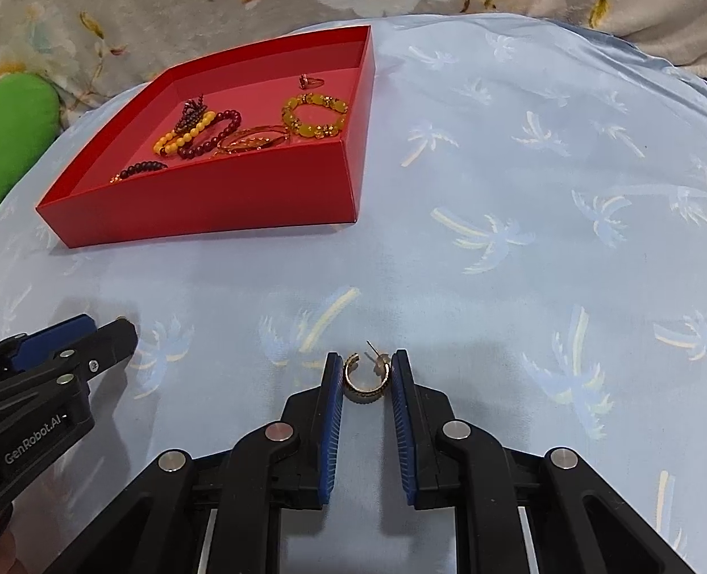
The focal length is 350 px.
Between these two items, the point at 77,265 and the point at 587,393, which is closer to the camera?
the point at 587,393

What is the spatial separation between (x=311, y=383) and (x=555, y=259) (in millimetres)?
121

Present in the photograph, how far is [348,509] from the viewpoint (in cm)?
10.0

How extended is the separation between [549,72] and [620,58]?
0.197m

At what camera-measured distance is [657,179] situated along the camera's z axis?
0.563 feet

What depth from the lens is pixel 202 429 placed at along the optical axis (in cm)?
12.3

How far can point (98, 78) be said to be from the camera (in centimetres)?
42.4

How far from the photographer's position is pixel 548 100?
0.242 metres

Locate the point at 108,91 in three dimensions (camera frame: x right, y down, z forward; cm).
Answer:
(-45.7, -35.3, 45.4)

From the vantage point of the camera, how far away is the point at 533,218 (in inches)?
6.37

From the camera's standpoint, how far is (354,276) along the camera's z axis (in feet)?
0.510

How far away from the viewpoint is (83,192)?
0.538 feet

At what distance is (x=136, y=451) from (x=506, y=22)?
523 mm

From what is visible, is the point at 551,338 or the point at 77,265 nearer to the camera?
the point at 551,338

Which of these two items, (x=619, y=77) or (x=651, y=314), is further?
(x=619, y=77)

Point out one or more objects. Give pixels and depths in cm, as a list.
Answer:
- blue cloth [565,179]: 17.8 cm

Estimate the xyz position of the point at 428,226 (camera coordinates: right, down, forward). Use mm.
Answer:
(36, -30, 168)

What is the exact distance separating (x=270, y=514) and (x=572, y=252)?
162 mm
